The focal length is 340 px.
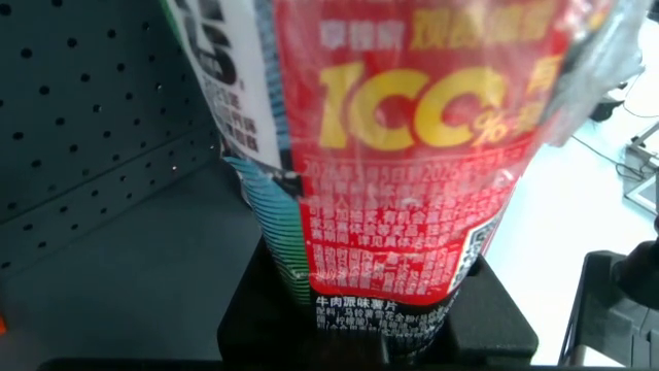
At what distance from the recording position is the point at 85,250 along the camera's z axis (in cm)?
29.3

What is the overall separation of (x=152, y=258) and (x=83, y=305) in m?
0.06

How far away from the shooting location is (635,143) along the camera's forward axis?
91.18 inches

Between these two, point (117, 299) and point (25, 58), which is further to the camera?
point (117, 299)

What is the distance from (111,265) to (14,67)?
17.0 cm

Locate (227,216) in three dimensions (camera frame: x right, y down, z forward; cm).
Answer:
(-11.0, 2.8, 35.3)

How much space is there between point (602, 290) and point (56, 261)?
2.373 feet

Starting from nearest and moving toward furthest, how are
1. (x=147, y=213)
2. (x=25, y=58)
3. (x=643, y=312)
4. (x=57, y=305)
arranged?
1. (x=25, y=58)
2. (x=57, y=305)
3. (x=147, y=213)
4. (x=643, y=312)

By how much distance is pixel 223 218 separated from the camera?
1.152 feet

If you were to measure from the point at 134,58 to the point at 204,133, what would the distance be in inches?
4.54

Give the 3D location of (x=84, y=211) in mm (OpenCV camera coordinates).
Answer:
(-214, 18, 286)

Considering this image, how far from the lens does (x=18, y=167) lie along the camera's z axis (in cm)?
22.5

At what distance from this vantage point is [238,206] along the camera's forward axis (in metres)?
0.36

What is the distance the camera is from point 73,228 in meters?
0.29

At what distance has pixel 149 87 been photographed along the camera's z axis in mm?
272

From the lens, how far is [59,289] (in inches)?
10.63

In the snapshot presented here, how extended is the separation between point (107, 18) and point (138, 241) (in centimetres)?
19.0

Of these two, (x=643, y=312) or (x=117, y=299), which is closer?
(x=117, y=299)

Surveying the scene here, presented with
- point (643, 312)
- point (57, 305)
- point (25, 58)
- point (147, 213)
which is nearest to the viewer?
point (25, 58)

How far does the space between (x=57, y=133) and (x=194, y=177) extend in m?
0.15

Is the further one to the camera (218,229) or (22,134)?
(218,229)

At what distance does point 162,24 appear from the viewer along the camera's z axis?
9.86 inches

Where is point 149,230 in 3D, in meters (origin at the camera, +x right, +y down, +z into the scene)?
(-0.176, 0.038, 0.322)
